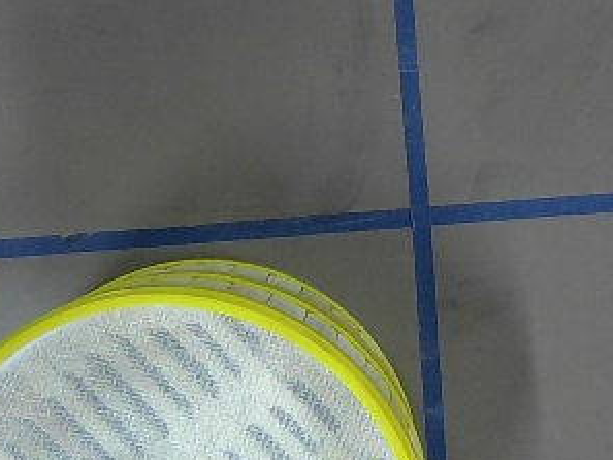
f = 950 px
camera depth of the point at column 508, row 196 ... 500 mm
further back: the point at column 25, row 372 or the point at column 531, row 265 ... The point at column 531, row 265
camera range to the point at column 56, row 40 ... 508 mm
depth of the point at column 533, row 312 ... 503 mm
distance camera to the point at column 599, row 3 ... 490 mm
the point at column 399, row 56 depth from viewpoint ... 498 mm
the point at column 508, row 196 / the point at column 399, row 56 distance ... 94 mm
